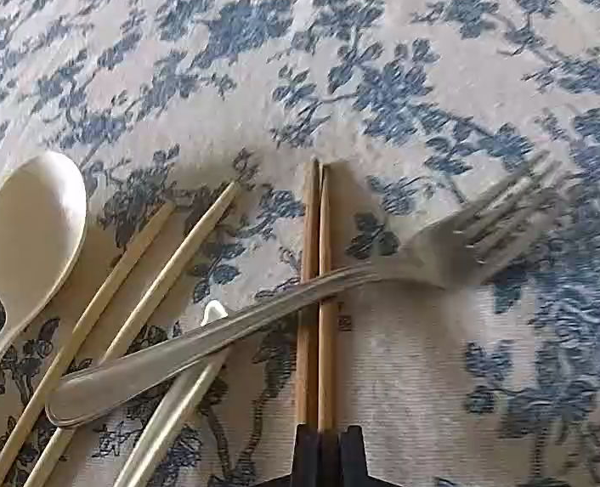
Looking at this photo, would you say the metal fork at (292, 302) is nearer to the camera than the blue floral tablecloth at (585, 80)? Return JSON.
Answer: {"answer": true}
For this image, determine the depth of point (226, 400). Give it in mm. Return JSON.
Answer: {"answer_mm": 147}
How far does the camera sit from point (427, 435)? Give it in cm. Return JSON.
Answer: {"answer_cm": 13.0}
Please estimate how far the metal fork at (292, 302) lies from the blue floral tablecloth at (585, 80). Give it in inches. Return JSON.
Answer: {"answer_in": 6.3}
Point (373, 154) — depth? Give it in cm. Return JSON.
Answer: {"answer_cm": 19.0}
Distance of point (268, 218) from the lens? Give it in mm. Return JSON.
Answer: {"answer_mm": 183}
